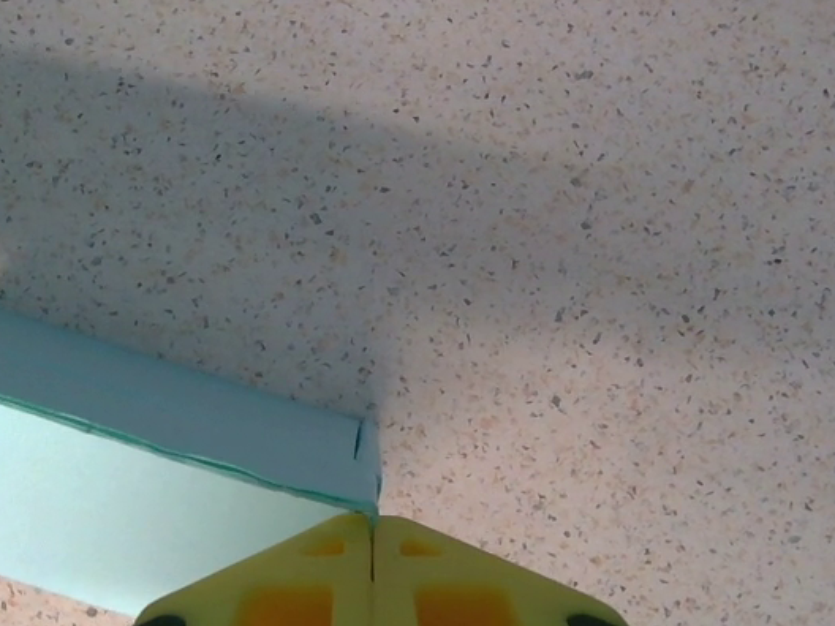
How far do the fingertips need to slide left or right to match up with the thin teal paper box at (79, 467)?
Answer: left: 5.1 centimeters
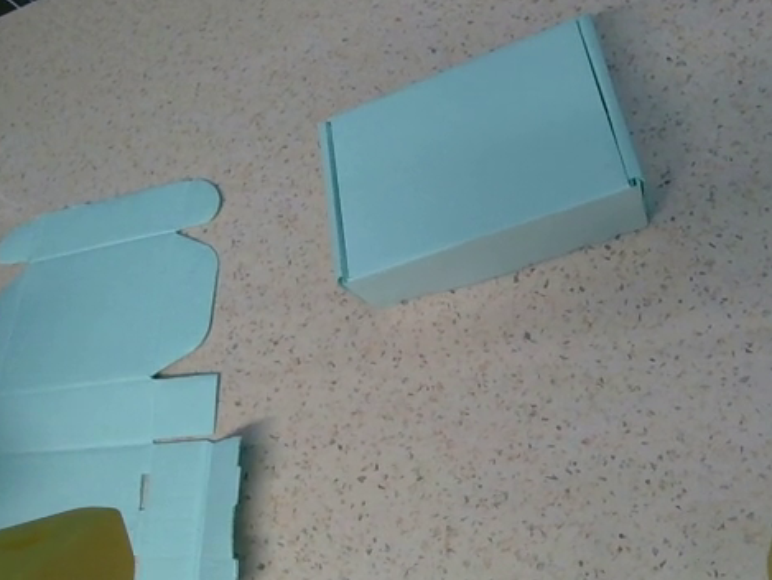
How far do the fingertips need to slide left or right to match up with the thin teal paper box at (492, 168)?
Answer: right: 2.3 centimeters
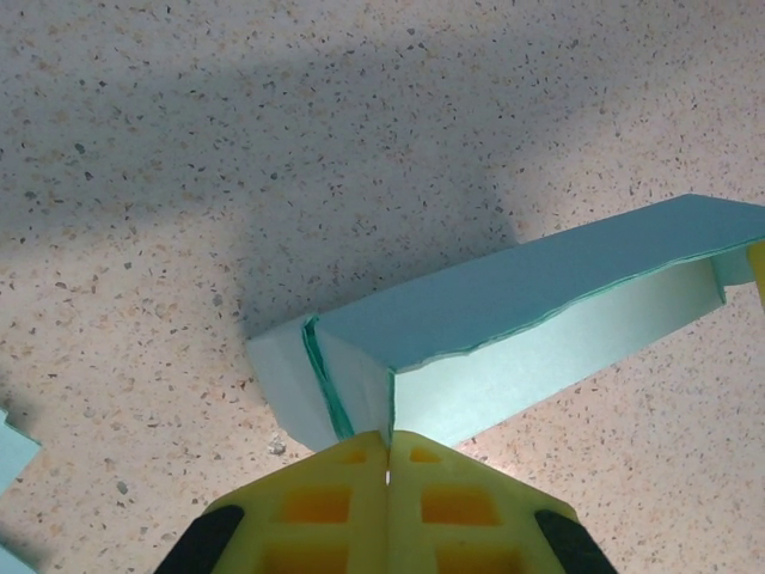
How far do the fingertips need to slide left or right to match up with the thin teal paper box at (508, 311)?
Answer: right: 2.8 centimeters
